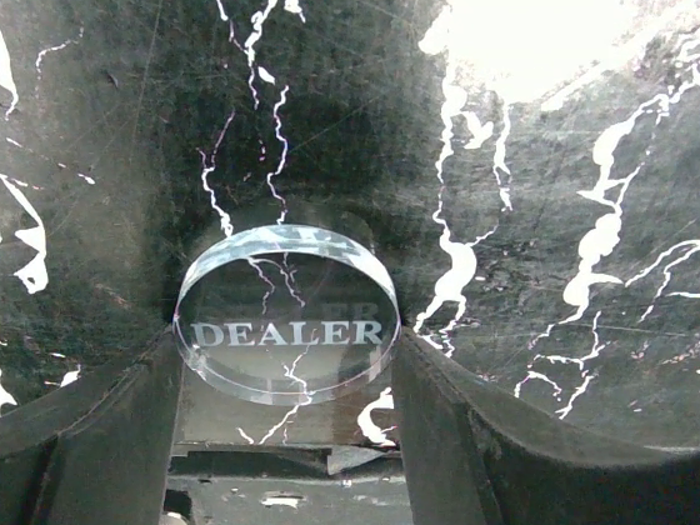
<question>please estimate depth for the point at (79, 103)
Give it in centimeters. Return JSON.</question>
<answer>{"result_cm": 10.1}</answer>
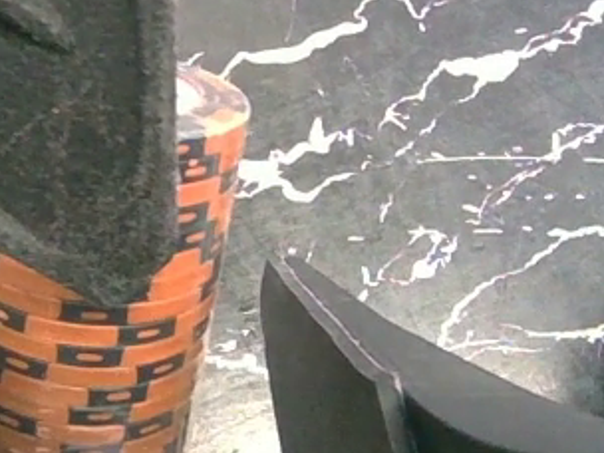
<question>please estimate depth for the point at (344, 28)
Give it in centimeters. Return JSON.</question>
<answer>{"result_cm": 33.2}</answer>
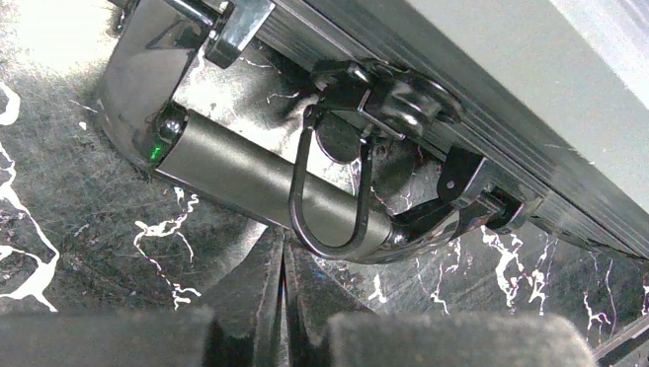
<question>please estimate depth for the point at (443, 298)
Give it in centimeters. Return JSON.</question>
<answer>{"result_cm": 22.5}</answer>
